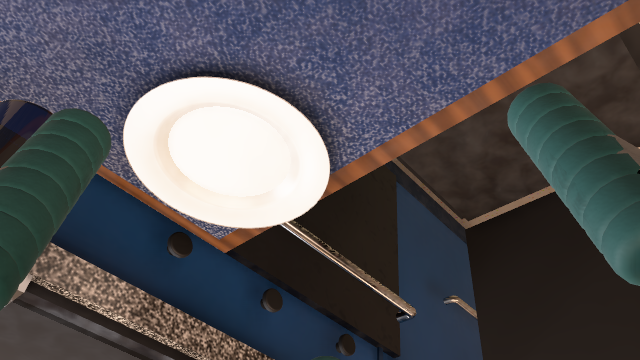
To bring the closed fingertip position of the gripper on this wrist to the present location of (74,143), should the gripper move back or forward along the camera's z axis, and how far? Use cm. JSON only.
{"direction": "back", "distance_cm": 3.0}

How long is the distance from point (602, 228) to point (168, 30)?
531 mm

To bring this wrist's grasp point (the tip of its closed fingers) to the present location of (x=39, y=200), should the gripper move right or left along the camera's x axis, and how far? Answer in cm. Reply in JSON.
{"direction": "left", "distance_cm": 4.6}

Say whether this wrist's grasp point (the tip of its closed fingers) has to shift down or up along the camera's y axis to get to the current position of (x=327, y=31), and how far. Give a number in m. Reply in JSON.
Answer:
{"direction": "up", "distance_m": 0.162}

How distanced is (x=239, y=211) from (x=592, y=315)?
0.58 metres

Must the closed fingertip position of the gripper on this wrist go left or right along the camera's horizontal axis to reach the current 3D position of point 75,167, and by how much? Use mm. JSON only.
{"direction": "left", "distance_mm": 45}

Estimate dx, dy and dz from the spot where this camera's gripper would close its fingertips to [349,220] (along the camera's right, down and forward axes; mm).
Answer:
(77, 93, 1185)

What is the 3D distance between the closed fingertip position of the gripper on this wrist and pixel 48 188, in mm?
62

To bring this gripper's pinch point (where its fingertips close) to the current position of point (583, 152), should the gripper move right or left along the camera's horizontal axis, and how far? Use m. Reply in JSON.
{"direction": "right", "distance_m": 0.045}

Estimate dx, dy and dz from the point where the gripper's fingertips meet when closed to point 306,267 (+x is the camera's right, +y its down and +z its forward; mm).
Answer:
(-28, 177, 975)

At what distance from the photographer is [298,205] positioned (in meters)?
0.70

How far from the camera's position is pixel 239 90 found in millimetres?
566

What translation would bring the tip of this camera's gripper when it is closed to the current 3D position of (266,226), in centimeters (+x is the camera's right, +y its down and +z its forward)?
(-7.5, 5.6, 60.4)

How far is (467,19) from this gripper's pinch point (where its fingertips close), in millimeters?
434

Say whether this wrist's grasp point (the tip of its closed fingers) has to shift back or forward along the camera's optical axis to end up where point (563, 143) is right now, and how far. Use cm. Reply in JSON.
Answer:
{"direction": "back", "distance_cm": 3.9}

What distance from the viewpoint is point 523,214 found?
3.369ft

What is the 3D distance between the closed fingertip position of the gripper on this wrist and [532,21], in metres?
0.45

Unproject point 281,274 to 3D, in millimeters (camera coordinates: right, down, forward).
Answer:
(-78, 191, 1036)

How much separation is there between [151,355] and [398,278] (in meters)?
0.76

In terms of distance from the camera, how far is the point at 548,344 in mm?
844
